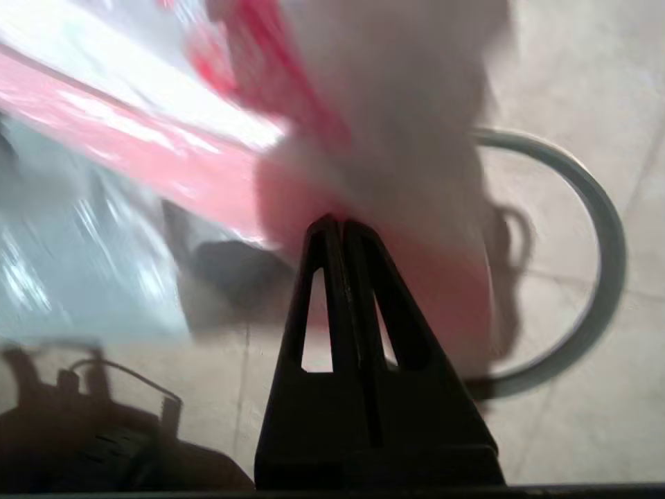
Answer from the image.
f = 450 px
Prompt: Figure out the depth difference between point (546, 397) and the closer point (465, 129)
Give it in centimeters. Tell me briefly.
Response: It's 8.6cm deeper.

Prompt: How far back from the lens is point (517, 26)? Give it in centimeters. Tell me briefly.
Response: Estimated at 33.9cm.

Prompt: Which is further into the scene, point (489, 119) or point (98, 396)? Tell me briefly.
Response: It would be point (98, 396).

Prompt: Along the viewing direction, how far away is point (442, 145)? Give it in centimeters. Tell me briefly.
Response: It's 36.1cm away.

